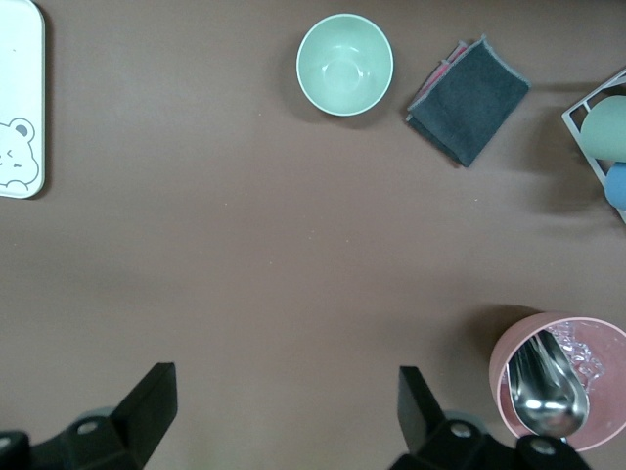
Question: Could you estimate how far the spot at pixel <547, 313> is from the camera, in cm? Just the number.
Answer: 53.8

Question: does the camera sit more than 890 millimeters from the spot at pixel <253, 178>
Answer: no

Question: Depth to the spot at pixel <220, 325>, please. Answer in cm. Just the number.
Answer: 58.1

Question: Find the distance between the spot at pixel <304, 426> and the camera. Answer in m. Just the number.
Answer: 0.612

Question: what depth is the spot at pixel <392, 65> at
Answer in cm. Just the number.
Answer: 47.0

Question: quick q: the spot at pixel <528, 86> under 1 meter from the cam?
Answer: yes

